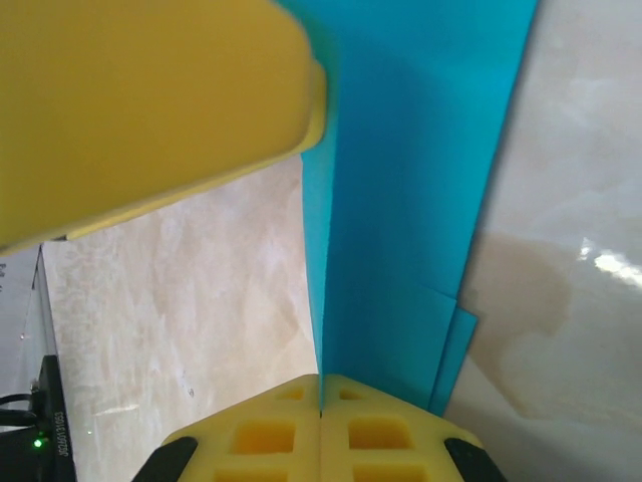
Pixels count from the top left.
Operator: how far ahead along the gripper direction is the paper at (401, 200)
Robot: 1.4 centimeters
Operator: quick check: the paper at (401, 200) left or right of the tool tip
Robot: right
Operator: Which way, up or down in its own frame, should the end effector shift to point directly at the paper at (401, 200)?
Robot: up
